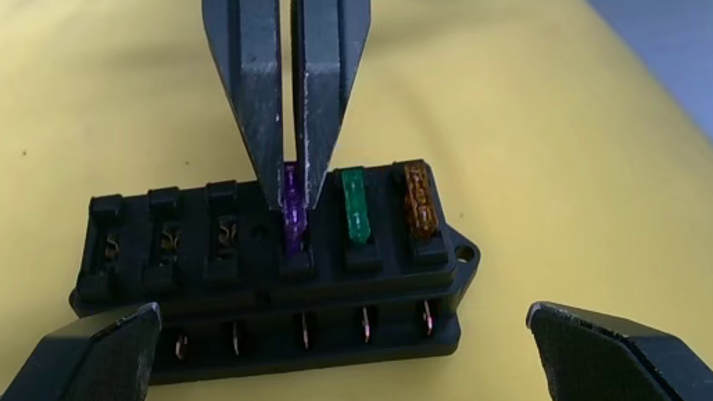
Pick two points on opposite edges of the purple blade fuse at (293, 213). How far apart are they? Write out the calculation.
True span ≈ 2.2 cm
Edge pixels: (290, 162), (297, 253)
Span in pixels = √((297 - 290)² + (253 - 162)²) = 91 px
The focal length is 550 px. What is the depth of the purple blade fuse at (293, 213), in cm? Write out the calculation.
Depth = focal length · true span / span in pixels = 550 · 2.2 / 91 = 13.3 cm
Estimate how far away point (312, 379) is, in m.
0.147
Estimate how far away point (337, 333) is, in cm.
14.5
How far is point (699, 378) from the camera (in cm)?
6.7
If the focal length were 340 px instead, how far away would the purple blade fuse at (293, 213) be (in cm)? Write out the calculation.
Depth = focal length · true span / span in pixels = 340 · 2.2 / 91 = 8.2 cm
